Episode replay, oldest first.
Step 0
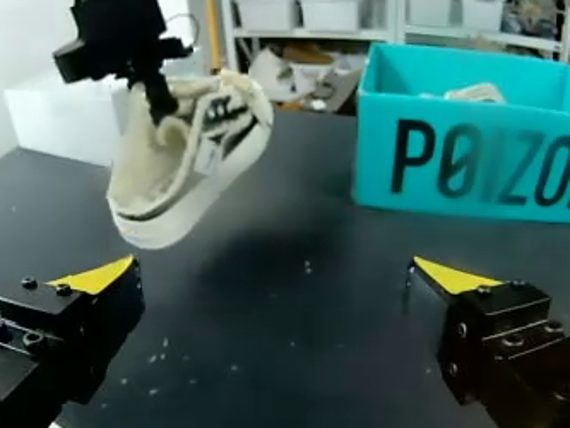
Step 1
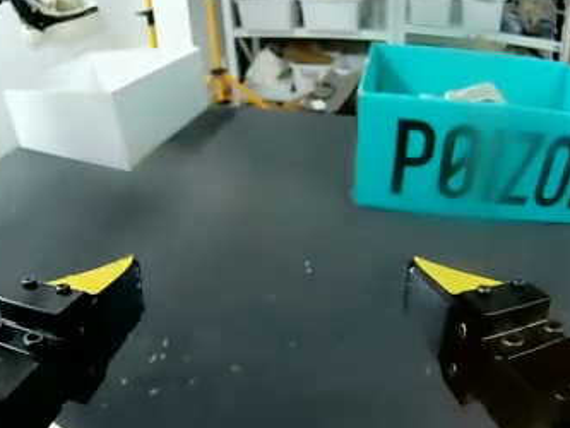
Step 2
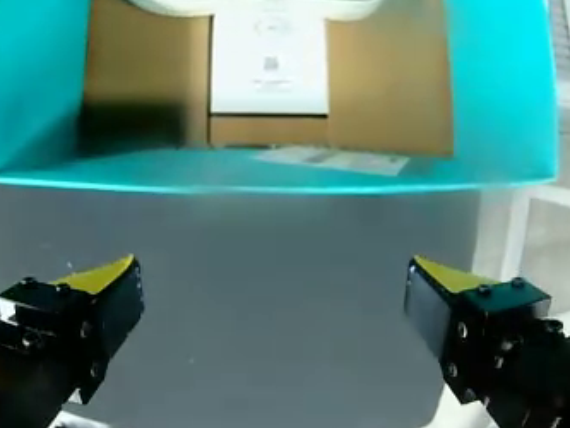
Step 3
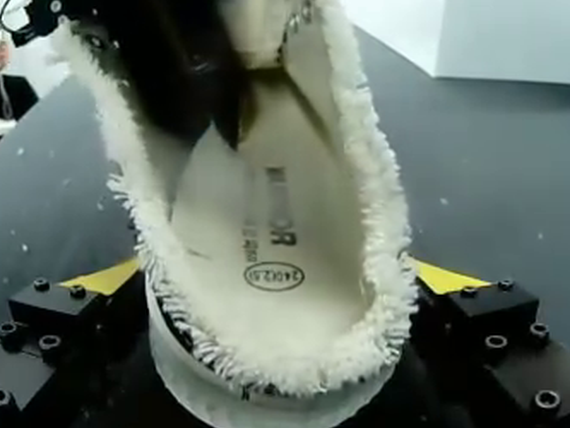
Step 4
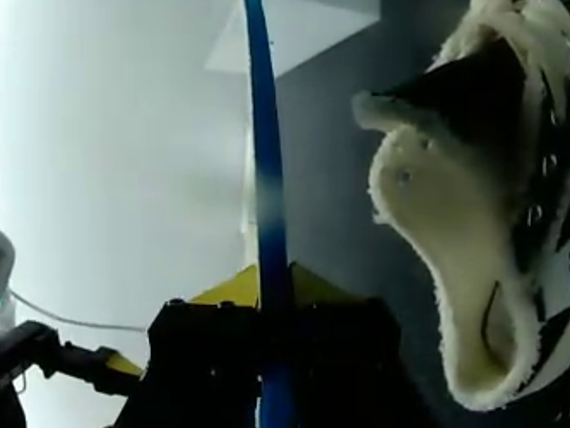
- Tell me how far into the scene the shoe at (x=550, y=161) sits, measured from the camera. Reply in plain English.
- The camera is 3.7 inches from the shoe at (x=550, y=161).
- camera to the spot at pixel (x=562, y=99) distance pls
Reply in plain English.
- Roughly 3.7 inches from the viewpoint.
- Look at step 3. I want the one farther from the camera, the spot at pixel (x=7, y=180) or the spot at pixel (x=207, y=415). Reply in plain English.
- The spot at pixel (x=7, y=180) is the more distant one.
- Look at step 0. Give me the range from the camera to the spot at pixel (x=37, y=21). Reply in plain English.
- Somewhere near 49.0 inches.
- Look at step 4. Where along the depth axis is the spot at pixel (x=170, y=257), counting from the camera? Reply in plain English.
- Around 60.5 inches.
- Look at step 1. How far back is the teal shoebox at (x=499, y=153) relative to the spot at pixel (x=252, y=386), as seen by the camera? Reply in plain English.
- Approximately 3.2 inches.
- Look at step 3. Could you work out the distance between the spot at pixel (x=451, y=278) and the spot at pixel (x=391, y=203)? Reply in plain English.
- Roughly 1.2 inches in a straight line.
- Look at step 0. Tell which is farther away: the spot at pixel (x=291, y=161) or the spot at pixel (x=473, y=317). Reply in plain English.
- The spot at pixel (x=291, y=161) lies farther out.
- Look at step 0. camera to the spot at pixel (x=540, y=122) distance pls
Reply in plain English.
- I'd say 13.0 inches.
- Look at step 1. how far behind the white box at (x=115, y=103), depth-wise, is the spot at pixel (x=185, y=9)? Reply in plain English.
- By about 60.1 inches.
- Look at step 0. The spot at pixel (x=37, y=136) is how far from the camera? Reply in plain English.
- The camera is 24.9 inches from the spot at pixel (x=37, y=136).
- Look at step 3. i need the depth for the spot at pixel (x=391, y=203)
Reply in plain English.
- Roughly 3.6 inches.
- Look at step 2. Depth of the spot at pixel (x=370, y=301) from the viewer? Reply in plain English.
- I'd say 15.1 inches.
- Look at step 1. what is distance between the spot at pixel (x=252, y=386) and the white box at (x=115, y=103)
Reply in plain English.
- Best guess: 18.0 inches.
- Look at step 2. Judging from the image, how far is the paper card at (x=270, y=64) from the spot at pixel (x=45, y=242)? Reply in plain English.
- Roughly 12.9 inches.
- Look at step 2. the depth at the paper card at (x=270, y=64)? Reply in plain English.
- Close to 12.8 inches.
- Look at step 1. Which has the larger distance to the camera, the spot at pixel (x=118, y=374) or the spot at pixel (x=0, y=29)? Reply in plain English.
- The spot at pixel (x=0, y=29), it's more distant.
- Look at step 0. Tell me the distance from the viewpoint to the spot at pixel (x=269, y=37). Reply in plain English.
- Roughly 90.5 inches.
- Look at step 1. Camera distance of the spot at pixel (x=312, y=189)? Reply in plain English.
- I'd estimate 20.4 inches.
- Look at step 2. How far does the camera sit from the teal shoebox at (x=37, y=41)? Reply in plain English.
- Close to 8.9 inches.
